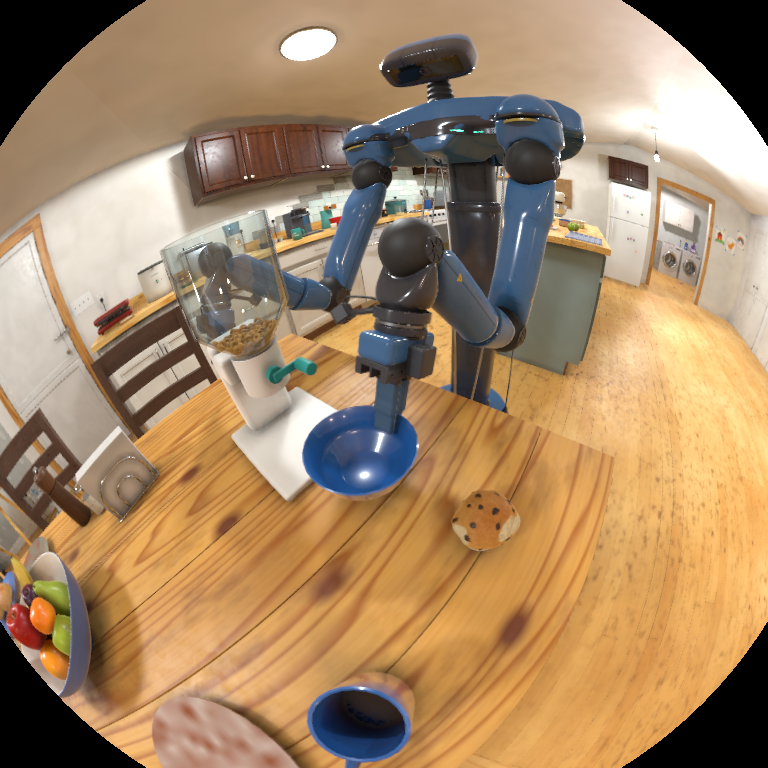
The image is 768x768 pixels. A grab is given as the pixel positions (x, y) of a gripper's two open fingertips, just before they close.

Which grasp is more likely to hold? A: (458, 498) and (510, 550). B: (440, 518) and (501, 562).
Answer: A

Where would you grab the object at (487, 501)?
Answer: [[449, 509], [520, 538]]

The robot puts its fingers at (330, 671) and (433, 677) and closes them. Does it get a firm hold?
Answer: No

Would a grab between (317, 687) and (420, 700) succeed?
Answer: Yes

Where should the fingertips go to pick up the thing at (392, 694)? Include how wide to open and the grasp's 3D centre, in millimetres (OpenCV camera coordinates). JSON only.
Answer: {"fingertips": [[339, 682], [415, 717]], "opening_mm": 90, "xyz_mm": [-8, 326, 139]}

